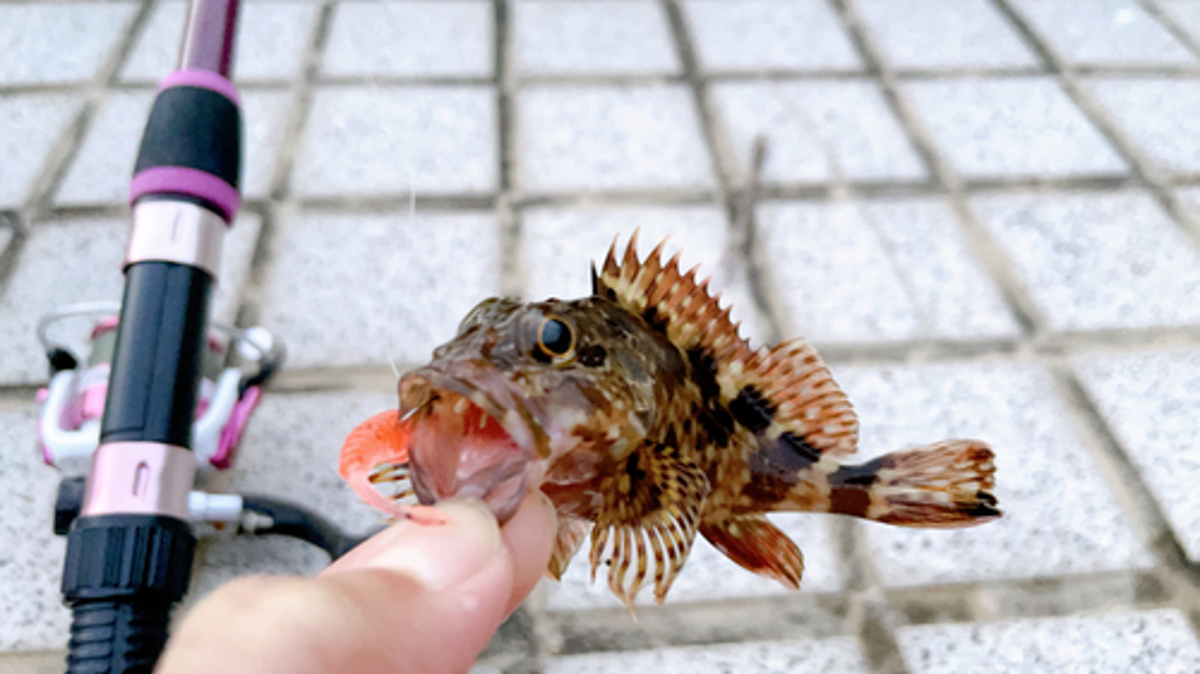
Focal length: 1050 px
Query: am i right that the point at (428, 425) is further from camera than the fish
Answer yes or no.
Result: no
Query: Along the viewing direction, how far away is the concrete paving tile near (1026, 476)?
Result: Maybe 33 centimetres.
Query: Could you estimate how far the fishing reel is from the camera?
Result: About 30 centimetres from the camera.
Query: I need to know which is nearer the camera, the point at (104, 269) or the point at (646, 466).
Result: It's the point at (646, 466).
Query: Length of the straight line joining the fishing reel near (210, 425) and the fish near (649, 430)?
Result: Estimated: 17 centimetres.
